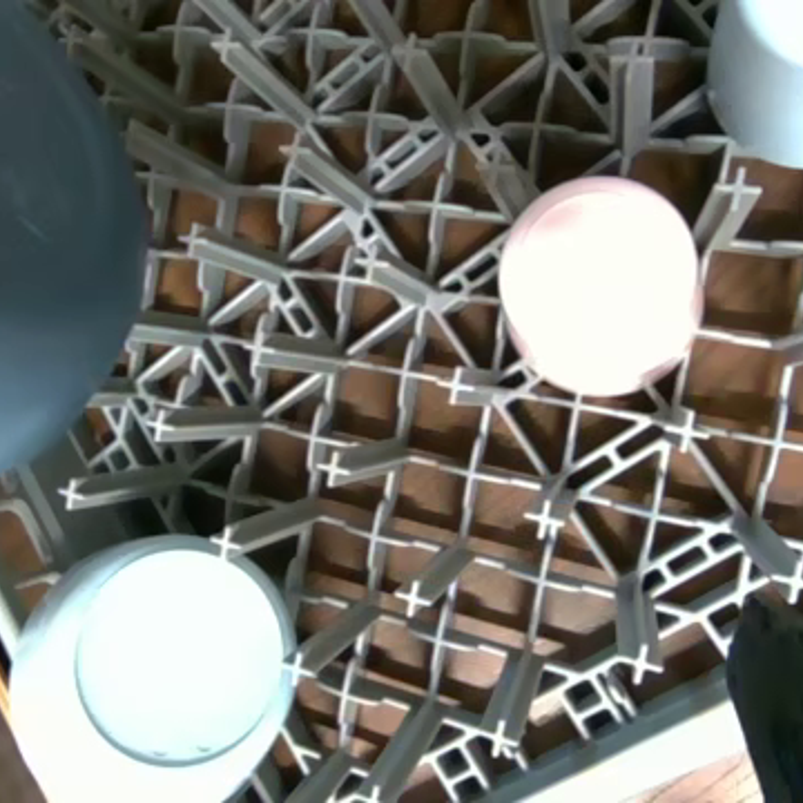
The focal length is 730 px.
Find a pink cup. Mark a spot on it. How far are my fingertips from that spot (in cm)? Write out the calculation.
Where the fingertips would meet: pixel (359, 663), depth ≈ 9.5 cm
Pink cup: pixel (598, 277), depth ≈ 21.7 cm
Forward = object depth - fingertip depth = 21.7 - 9.5 = 12.2 cm
Right of the fingertips ≈ 7.2 cm
Down from the fingertips ≈ -7.1 cm
Straight-line distance = sqrt(forward^2 + right^2 + down^2) = sqrt(12.2^2 + 7.2^2 + (-7.1)^2) = 15.8 cm
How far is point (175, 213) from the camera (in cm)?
38.3
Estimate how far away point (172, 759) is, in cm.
26.2
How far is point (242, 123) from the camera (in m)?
0.36
